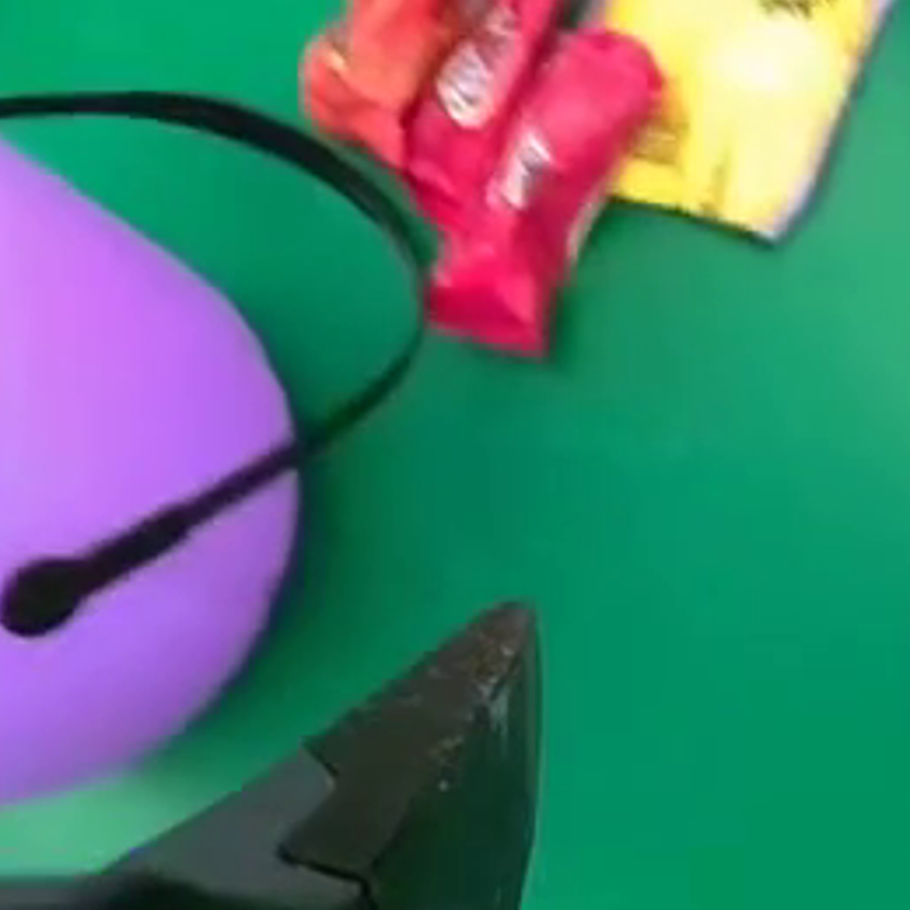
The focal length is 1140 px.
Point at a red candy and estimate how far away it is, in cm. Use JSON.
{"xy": [589, 103], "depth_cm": 28.4}
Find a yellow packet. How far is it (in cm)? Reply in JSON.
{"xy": [754, 8], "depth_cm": 29.3}
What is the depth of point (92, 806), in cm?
32.1
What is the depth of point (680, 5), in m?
0.302
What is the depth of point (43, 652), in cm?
21.2
